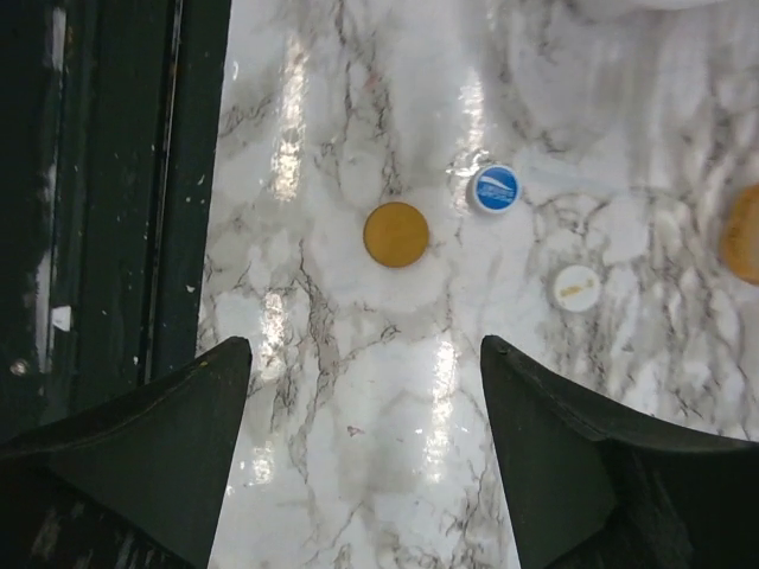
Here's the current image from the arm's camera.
**Question:** If this image were spun half a turn, would the gripper appear left of the white cap @ (575,289)?
**Answer:** no

**Question:** Which direction, left or right, do you sweep the white cap @ (575,289) to get it farther from the gripper, as the camera sees it?
**Answer:** right

